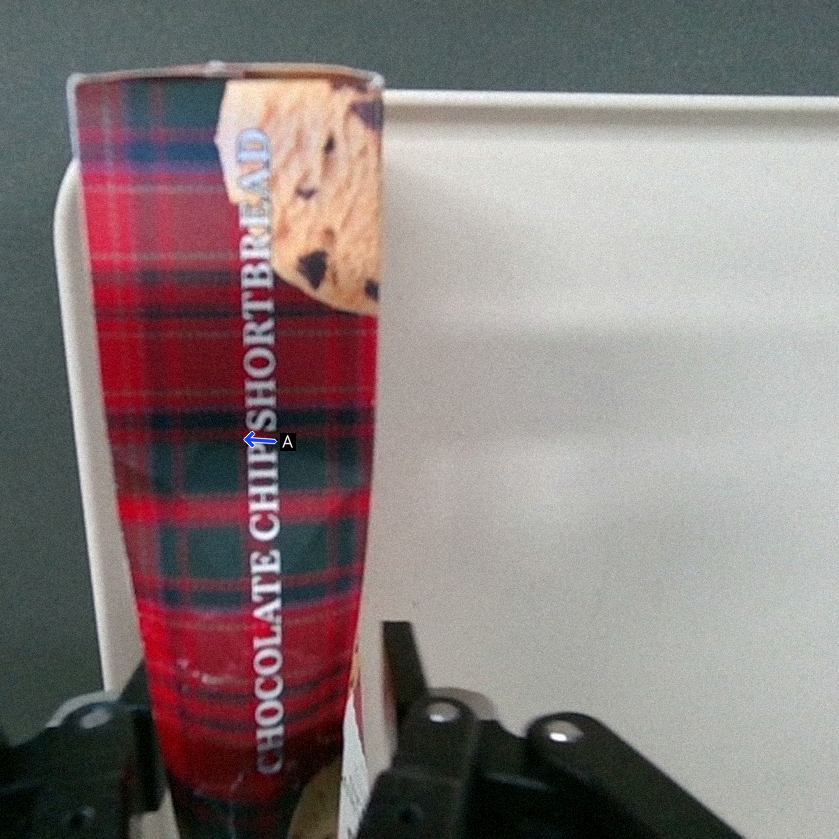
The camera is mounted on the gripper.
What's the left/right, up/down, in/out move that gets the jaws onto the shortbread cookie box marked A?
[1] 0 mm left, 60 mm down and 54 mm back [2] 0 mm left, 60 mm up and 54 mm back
[2] 0 mm left, 60 mm up and 54 mm back
